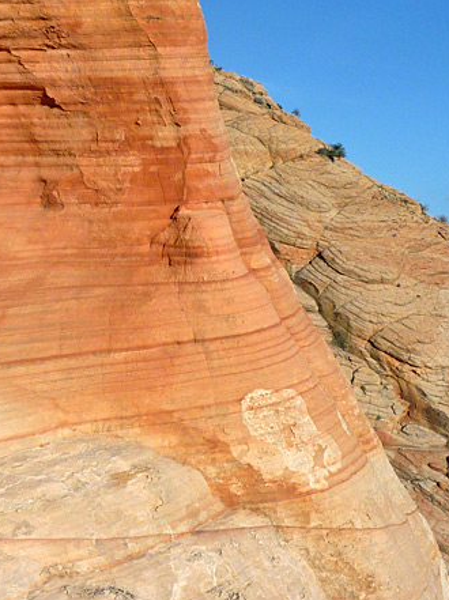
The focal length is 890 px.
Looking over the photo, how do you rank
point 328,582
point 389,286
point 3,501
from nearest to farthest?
point 3,501, point 328,582, point 389,286

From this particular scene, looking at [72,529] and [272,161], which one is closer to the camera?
[72,529]

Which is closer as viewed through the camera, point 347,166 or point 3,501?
point 3,501

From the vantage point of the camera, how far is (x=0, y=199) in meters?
7.14

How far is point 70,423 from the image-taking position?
7.19m

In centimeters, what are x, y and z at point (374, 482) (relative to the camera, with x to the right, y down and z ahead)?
(140, 168, 858)

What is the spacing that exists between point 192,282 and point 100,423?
4.57ft

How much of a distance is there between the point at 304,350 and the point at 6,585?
343cm

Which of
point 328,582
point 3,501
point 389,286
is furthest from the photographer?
point 389,286

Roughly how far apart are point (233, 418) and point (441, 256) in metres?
17.5

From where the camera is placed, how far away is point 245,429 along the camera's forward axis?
25.3 feet

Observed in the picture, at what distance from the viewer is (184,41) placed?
24.4 feet

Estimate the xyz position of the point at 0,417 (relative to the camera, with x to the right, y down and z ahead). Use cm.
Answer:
(-171, 88, 690)

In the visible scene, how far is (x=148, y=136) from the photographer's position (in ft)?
24.3

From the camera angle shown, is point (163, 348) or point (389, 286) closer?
point (163, 348)

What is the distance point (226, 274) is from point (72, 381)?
5.25 ft

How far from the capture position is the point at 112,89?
725 cm

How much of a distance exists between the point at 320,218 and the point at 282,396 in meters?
16.4

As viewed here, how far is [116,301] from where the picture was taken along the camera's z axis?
24.5 feet

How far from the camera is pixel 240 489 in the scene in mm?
7641

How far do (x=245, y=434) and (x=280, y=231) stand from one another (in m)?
16.0

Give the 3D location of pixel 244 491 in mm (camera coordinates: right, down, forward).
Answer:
(162, 1580, 7656)

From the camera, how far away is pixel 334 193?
24755 millimetres
